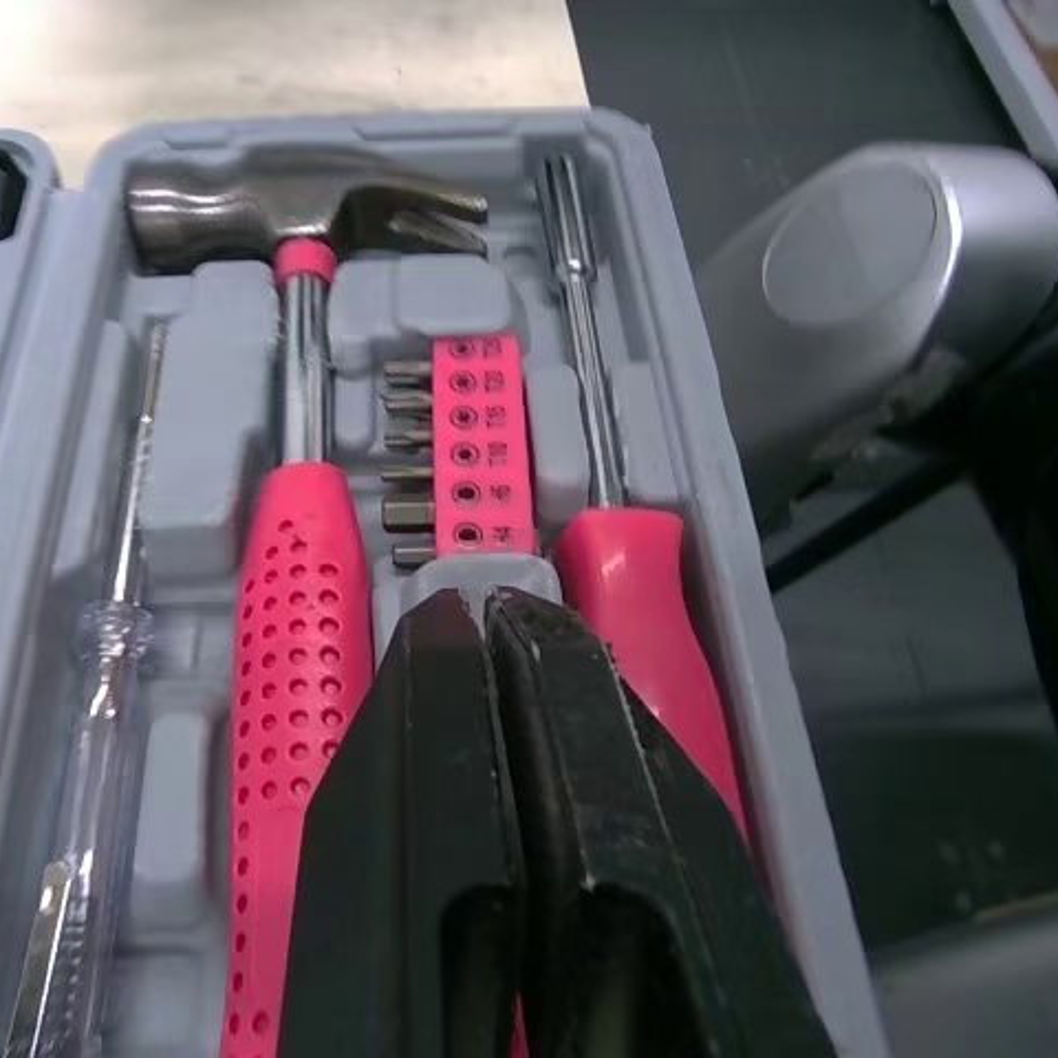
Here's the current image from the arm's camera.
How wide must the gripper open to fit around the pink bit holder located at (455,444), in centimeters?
1.6 centimeters

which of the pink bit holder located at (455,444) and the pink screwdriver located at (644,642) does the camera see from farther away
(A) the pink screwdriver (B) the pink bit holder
B

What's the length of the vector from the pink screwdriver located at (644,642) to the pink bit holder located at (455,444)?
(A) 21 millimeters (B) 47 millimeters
B

